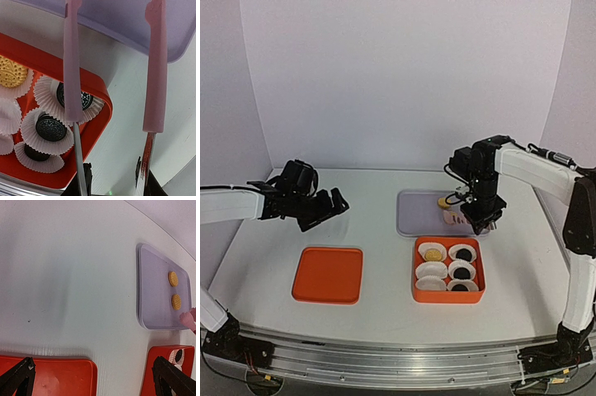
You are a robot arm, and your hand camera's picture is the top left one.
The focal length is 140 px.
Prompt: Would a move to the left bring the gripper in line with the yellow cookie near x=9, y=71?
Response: yes

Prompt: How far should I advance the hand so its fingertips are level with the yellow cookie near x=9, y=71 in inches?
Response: 3.2

